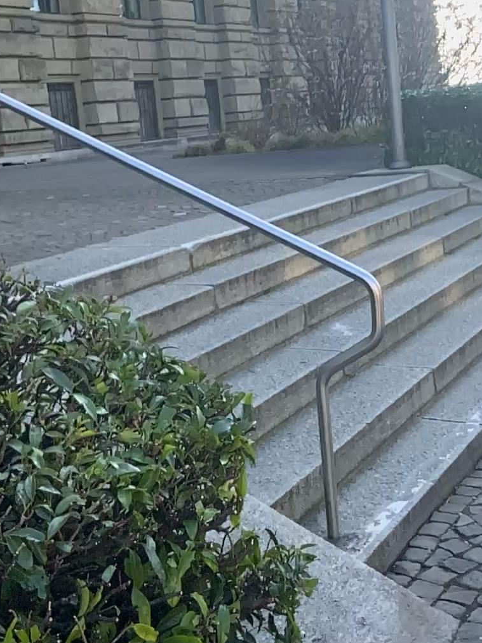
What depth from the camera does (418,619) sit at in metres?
3.13

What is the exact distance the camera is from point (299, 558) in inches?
103

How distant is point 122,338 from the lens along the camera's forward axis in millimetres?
2624

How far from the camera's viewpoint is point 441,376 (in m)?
4.98

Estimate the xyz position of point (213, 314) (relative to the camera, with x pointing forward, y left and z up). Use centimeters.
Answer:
(482, 13, 3)

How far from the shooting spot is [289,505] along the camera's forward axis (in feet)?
11.5

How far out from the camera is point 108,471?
83.6 inches

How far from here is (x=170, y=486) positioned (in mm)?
2275

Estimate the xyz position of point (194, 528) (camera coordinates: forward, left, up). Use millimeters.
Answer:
(2291, 100, -448)

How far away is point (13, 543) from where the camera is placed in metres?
1.88

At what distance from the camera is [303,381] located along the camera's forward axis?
4.35m
